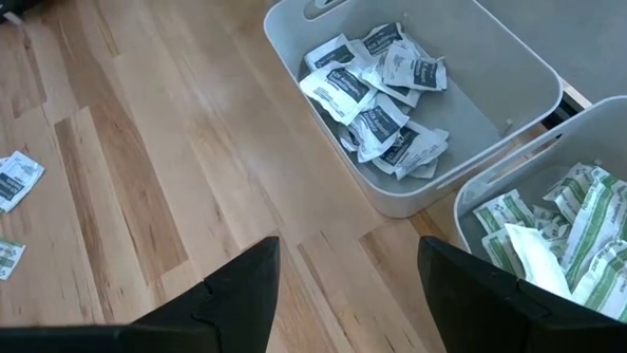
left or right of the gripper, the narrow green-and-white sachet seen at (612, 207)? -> right
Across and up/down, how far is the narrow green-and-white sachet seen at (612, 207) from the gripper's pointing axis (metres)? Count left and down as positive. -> -0.169, 0.028
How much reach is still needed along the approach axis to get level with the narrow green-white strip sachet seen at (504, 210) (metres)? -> 0.121
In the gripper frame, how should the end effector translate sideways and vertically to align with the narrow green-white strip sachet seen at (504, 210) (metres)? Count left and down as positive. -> -0.116, 0.041
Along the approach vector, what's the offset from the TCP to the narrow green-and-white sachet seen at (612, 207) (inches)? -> 3.8
